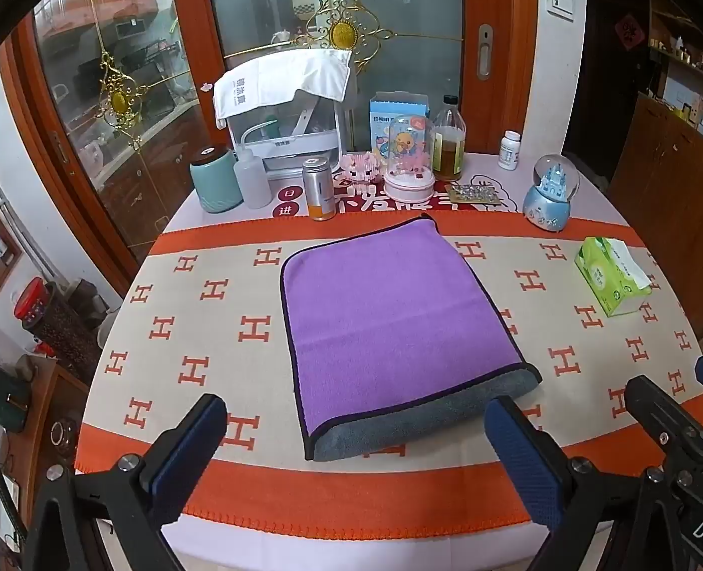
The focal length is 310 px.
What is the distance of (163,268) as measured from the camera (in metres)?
0.529

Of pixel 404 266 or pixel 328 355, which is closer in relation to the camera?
pixel 328 355

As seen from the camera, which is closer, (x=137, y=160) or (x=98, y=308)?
(x=137, y=160)

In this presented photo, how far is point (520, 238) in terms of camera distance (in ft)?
1.681

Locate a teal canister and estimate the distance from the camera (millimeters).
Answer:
(214, 178), 571 millimeters

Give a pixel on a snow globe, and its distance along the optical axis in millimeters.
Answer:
(551, 193), 485 millimeters

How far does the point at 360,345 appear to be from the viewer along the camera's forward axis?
0.386 metres

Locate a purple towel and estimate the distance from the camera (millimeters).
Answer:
(390, 317), 411 millimeters

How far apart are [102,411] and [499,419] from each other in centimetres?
52.1

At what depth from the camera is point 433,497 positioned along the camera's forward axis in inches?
10.19

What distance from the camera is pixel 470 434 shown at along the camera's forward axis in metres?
0.301

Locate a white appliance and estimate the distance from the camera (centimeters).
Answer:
(283, 116), 58.3 centimeters

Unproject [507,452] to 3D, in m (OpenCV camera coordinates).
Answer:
(0.055, 0.057, 0.086)

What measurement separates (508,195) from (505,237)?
0.549 feet

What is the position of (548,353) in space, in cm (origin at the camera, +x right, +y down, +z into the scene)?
(27.3, 8.9, 35.7)

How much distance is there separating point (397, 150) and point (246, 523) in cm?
71.0

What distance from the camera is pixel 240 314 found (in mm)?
438

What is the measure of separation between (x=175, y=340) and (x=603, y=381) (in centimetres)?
64.0

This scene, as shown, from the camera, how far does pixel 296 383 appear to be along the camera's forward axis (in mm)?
357

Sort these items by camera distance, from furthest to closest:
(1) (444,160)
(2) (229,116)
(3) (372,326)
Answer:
1. (1) (444,160)
2. (2) (229,116)
3. (3) (372,326)

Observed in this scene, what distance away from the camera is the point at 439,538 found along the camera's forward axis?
22.7 centimetres
